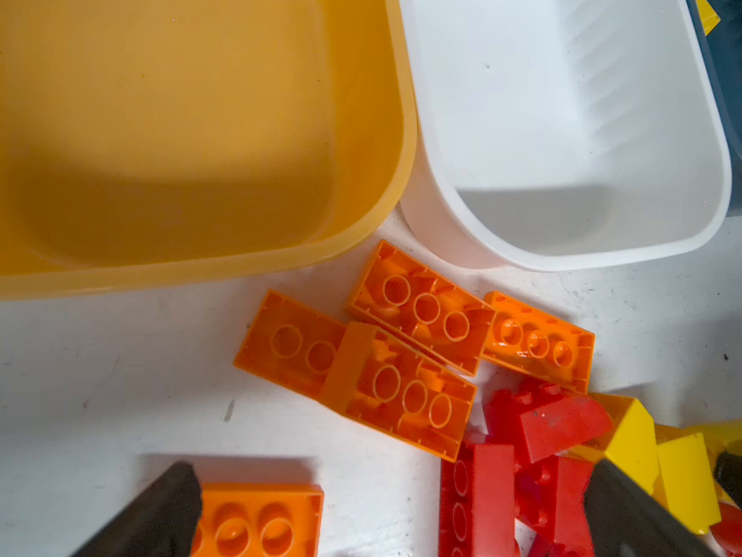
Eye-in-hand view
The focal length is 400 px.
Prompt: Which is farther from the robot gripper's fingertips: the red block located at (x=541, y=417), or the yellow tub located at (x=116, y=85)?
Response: yellow tub

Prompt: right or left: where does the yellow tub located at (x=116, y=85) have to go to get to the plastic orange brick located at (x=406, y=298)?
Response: right

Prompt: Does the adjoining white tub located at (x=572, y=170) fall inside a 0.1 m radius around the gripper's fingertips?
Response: No.

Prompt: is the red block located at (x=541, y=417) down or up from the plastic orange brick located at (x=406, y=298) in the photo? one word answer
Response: down

